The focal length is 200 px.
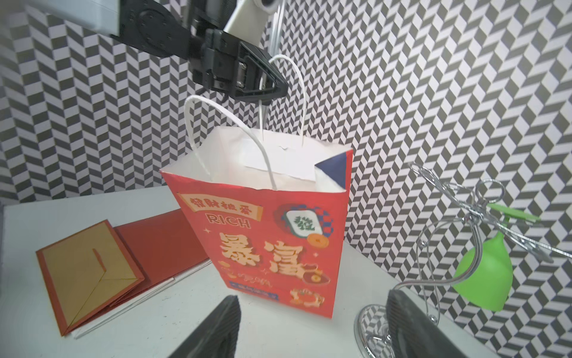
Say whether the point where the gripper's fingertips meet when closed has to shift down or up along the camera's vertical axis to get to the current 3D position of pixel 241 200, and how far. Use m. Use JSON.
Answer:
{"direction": "up", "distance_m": 0.036}

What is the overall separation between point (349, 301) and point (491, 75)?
0.576 m

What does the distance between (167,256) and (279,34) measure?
2.586ft

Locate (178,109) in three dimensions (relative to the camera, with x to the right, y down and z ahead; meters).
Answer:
(-0.414, -0.247, 0.684)

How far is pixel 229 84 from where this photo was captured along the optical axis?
0.864 ft

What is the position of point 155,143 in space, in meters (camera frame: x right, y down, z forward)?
(-0.480, -0.134, 0.669)

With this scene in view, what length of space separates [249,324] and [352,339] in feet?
0.703

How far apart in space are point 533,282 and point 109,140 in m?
1.099

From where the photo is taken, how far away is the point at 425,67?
0.501 meters

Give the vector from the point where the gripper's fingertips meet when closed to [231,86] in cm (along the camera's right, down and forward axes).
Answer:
(-9.3, -17.5, 16.9)

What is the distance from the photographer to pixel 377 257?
2.103ft

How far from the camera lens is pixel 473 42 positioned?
17.42 inches

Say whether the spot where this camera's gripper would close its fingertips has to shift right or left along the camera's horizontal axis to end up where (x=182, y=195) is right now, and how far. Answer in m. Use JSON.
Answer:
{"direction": "left", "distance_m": 0.151}

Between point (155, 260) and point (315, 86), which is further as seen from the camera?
point (315, 86)

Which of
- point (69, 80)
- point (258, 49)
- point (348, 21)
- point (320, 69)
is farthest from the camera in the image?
point (320, 69)

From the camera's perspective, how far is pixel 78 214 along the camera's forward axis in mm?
483

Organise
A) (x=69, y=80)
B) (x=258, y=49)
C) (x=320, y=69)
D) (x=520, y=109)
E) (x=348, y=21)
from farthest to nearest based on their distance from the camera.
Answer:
(x=320, y=69) → (x=348, y=21) → (x=69, y=80) → (x=520, y=109) → (x=258, y=49)

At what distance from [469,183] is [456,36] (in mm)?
317

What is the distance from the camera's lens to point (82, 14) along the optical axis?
195 mm

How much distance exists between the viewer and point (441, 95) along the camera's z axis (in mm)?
490

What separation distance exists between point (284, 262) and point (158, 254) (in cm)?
31.8

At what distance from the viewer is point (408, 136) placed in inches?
21.43

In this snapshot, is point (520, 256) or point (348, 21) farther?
point (348, 21)

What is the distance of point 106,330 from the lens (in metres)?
0.316

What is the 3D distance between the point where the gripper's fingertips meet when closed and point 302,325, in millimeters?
390

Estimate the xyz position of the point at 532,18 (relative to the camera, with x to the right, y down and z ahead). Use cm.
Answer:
(45.1, -30.6, 38.7)

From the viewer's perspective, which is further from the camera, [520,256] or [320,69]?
[320,69]
